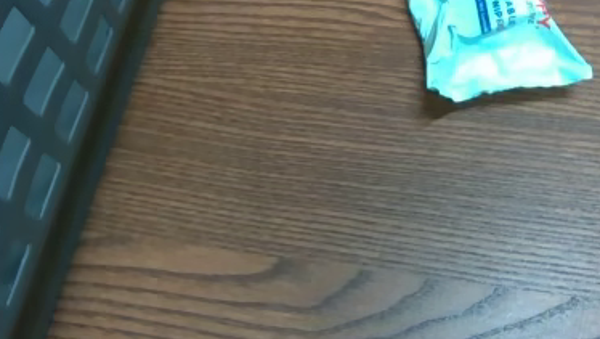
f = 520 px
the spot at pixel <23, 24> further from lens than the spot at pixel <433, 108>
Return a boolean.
false
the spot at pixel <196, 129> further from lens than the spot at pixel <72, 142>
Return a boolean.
true
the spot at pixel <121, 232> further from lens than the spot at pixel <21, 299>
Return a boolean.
true
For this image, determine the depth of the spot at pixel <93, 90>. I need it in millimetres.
approx. 252 mm
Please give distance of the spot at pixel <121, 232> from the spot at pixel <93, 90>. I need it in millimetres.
approx. 70 mm
